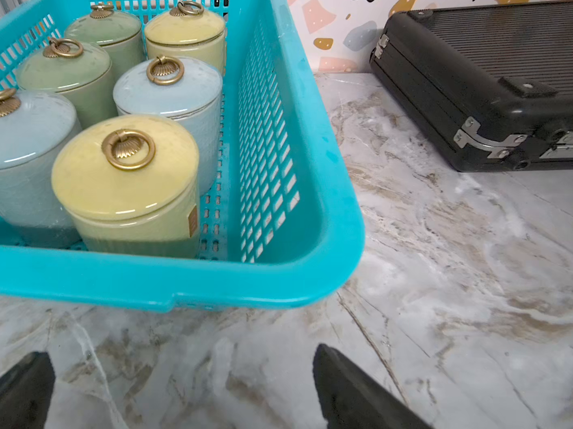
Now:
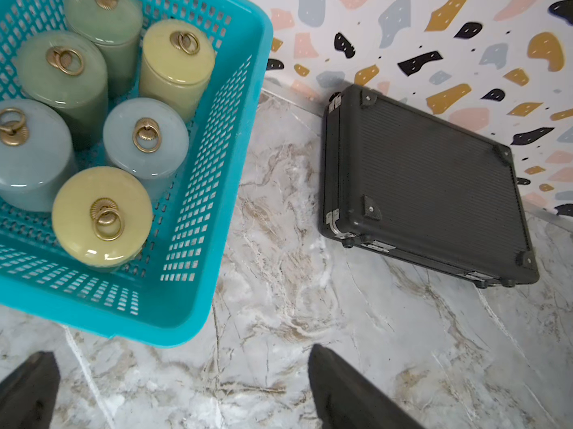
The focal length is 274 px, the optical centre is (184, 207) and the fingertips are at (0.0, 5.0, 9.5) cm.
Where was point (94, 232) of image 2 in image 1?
[113, 165]
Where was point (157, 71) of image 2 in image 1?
[165, 42]
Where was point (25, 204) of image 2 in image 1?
[37, 215]
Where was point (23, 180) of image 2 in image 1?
[17, 154]
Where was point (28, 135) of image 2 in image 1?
[19, 104]
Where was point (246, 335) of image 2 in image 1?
[438, 347]
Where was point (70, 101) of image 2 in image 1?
[72, 83]
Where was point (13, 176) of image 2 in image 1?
[3, 151]
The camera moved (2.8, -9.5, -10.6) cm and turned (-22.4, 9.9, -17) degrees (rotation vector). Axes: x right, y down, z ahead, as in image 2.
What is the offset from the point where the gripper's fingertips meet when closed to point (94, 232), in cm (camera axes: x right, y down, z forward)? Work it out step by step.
In image 1: (113, 165)
Lens distortion: small
Corrected for the turn = (113, 165) rotated by (22.4, -9.9, 17) degrees = (80, 2)
Shift in y = 2 - 232 = -230 px
Pixels from centre = 2 - 207 = -205 px
Depth = (focal length × move down - pixels from centre × move ahead) / shift = (274 × (-9.5) - (-205) × (-10.6)) / (-230) = (-2603 - 2173) / (-230) = -4776 / (-230) = 20.8 cm
Right of the camera ≈ -6.8 cm
Down from the camera ≈ 1.7 cm
Offset = (right, down, depth) - fingertips = (-6.8, 1.7, 20.8) - (0.0, 5.0, 9.5) = (-6.8, -3.3, 11.3) cm
Would the fingertips close on that exact spot? no
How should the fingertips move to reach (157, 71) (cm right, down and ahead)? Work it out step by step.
In image 1: (165, 42)
Lens distortion: small
Corrected for the turn = (165, 42) rotated by (22.4, -9.9, 17) degrees = (191, -172)
Shift in y = -172 - 71 = -243 px
Pixels from centre = -172 - 207 = -379 px
Depth = (focal length × move down - pixels from centre × move ahead) / shift = (274 × (-9.5) - (-379) × (-10.6)) / (-243) = (-2603 - 4017.4) / (-243) = -6620.4 / (-243) = 27.2 cm
Right of the camera ≈ -2.6 cm
Down from the camera ≈ -12.7 cm
Offset = (right, down, depth) - fingertips = (-2.6, -12.7, 27.2) - (0.0, 5.0, 9.5) = (-2.6, -17.7, 17.7) cm
Would the fingertips close on that exact spot? no
